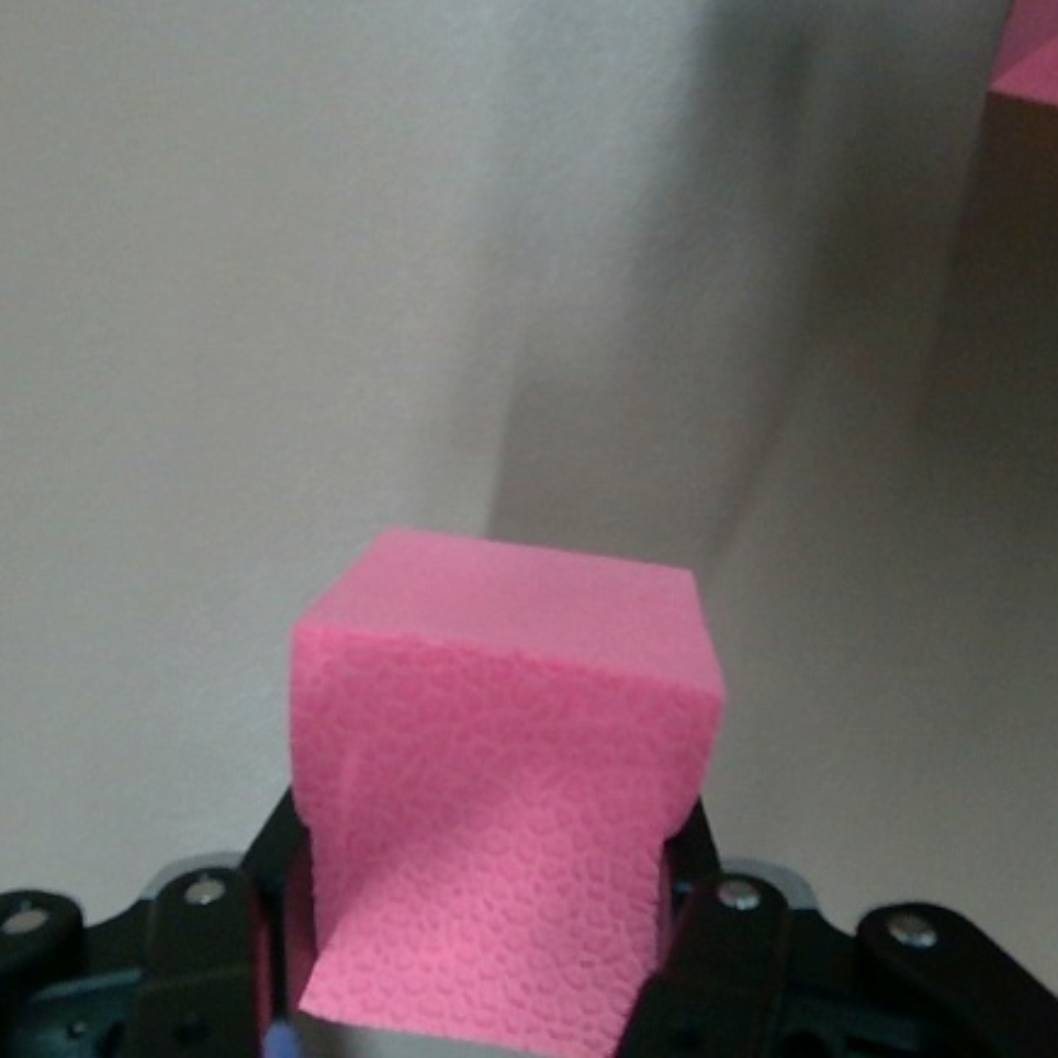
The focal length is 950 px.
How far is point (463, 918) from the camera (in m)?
0.13
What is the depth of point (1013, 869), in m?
0.26
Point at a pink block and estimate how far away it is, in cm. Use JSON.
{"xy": [507, 706], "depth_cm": 12.6}
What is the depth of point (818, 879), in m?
0.26
